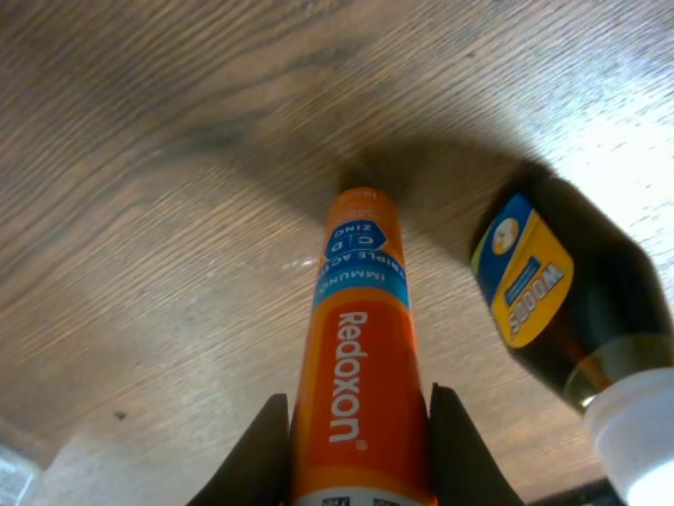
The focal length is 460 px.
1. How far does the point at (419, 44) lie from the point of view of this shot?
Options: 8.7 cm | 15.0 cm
15.0 cm
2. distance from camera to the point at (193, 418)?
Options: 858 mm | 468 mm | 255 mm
255 mm
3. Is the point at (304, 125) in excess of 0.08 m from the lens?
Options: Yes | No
Yes
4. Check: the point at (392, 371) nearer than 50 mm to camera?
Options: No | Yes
No
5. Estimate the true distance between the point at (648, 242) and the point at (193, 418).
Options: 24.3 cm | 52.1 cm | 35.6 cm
24.3 cm
